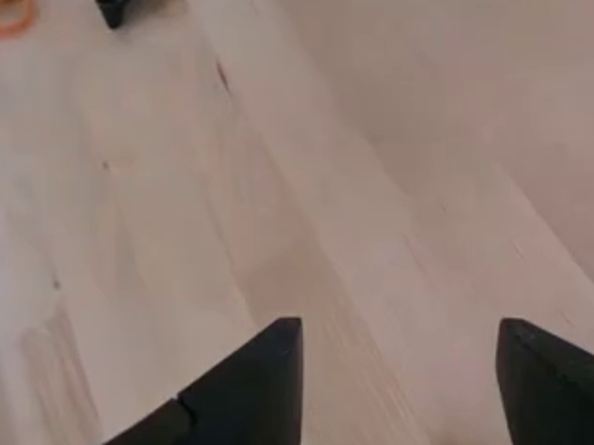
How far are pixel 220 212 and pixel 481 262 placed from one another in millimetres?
141

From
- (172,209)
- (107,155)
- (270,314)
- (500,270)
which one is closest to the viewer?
(500,270)

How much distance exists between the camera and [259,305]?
309mm

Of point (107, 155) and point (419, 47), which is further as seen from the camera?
point (107, 155)

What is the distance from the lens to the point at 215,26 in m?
0.40

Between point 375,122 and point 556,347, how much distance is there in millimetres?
249

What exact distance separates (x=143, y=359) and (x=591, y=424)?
27.6 centimetres

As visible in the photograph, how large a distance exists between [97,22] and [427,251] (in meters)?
0.29

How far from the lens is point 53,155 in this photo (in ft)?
1.33

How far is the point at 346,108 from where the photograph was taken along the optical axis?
33.8 centimetres

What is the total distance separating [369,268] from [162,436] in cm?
23.6

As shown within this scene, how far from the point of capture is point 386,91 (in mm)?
333

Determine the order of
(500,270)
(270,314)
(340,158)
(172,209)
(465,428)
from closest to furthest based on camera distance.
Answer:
1. (465,428)
2. (500,270)
3. (270,314)
4. (340,158)
5. (172,209)

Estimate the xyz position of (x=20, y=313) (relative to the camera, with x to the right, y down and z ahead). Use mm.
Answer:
(-154, 51, 363)

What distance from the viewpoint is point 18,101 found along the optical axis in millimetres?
439

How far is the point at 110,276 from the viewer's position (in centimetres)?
35.0

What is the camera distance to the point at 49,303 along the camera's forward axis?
1.175 feet

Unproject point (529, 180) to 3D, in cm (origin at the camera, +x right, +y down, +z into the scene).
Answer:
(10.8, -2.0, 28.4)

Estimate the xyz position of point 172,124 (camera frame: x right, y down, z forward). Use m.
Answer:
(-0.072, -0.058, 0.379)

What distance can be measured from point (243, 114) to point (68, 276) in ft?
0.44

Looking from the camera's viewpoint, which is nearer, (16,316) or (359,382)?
(359,382)

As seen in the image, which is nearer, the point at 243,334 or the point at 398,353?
the point at 398,353

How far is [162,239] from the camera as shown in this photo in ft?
1.14
